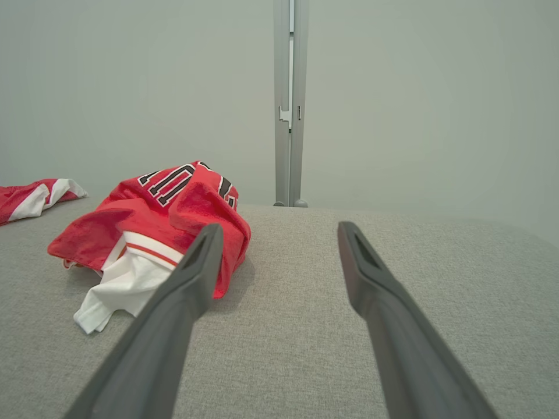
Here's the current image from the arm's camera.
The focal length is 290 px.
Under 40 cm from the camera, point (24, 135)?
nope

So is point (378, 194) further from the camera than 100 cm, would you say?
nope

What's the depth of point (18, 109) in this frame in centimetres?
Roughly 79.4 cm from the viewpoint.

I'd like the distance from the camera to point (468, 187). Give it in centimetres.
That's 75.7 cm.

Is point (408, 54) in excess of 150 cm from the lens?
nope

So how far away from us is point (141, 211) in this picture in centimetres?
27.5 cm from the camera.

